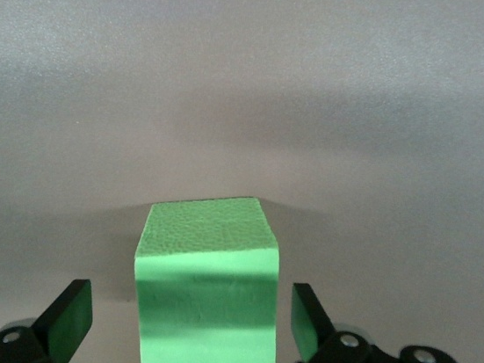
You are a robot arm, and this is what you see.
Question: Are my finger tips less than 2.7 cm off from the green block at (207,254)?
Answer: no

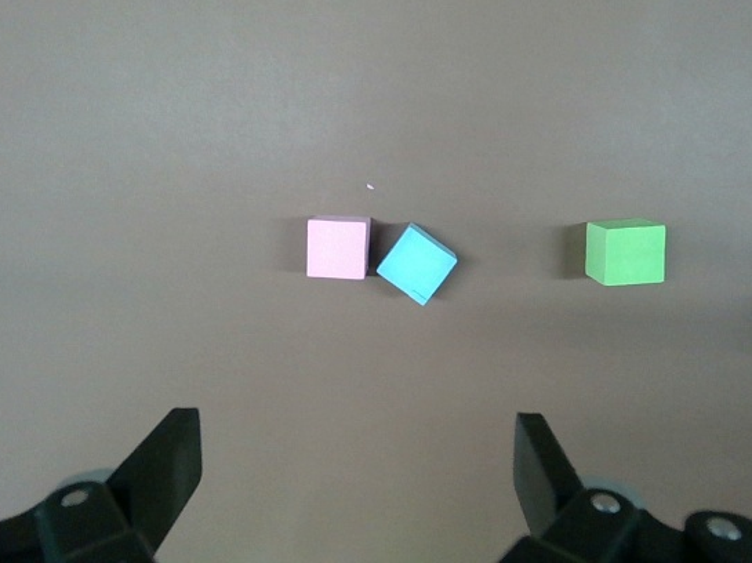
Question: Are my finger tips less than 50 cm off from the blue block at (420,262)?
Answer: yes

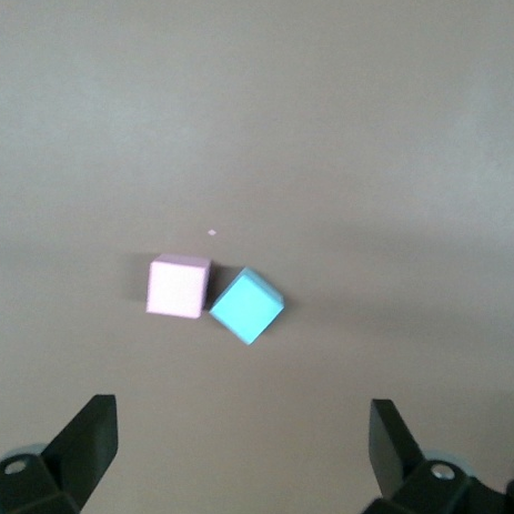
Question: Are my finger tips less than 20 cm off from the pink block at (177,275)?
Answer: no

